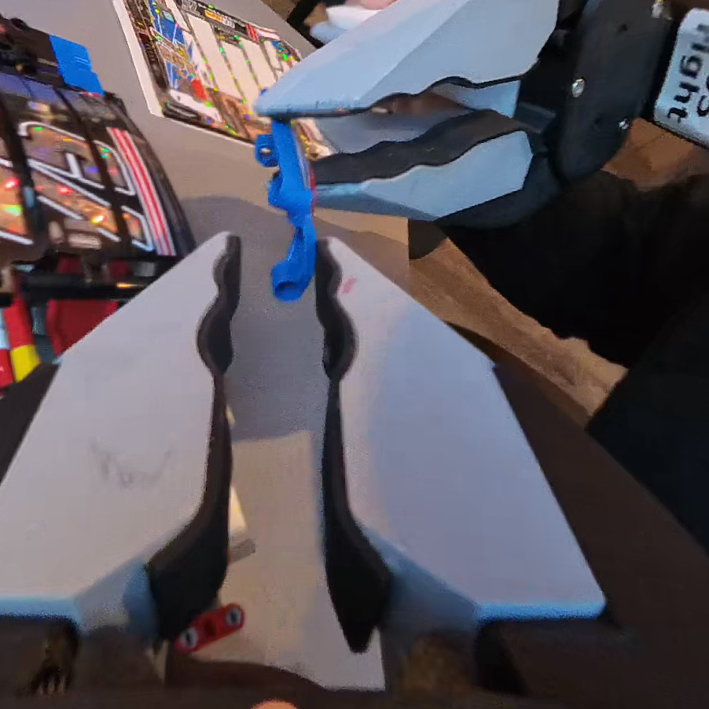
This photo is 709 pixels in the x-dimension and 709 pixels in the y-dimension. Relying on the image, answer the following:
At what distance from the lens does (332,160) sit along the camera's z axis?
0.173 meters

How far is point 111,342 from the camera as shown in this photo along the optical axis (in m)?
0.095

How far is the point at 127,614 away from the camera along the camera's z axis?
6.6 cm

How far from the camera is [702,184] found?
0.415 meters

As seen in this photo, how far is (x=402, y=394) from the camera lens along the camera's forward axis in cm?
9.2
